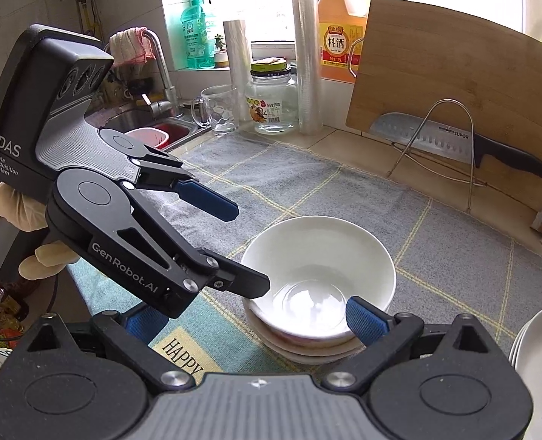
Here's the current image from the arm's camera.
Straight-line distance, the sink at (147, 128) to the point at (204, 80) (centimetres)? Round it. 23
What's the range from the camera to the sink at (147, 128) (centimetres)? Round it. 67
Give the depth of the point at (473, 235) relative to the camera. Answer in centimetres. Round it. 31
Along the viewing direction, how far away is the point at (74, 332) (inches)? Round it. 3
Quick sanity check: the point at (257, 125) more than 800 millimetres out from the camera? no
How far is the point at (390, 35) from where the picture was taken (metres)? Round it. 0.35
